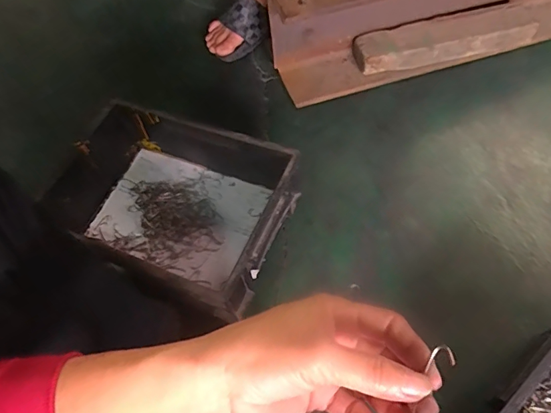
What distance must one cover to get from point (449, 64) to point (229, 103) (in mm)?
442

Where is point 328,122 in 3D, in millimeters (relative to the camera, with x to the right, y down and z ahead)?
(102, -161, 867)

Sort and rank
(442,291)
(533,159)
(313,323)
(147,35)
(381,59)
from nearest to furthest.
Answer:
(313,323)
(442,291)
(533,159)
(381,59)
(147,35)

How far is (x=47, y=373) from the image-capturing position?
0.249 metres

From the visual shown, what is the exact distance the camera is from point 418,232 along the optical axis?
720 mm

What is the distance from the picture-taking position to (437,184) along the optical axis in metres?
0.759

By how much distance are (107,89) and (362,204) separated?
1.888 ft

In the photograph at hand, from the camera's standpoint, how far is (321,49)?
88.9 cm

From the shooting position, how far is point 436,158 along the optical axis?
787 mm

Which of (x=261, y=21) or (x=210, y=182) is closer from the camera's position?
(x=210, y=182)

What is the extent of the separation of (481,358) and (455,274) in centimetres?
12.5

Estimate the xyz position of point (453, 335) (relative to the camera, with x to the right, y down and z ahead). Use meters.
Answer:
(0.249, 0.181, 0.633)

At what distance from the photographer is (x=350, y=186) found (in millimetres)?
764

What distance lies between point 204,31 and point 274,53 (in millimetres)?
208

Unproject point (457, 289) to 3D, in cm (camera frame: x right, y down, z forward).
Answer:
(26.8, 12.3, 66.6)

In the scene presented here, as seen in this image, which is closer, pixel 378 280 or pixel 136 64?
pixel 378 280

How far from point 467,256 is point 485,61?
1.394 feet

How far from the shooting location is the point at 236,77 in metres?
0.929

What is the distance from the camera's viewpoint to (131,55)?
93.7cm

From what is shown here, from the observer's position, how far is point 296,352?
22.1 centimetres

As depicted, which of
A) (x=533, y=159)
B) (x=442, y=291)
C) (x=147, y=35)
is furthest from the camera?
(x=147, y=35)

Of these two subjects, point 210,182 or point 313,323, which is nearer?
point 313,323

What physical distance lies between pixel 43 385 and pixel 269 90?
0.755 metres
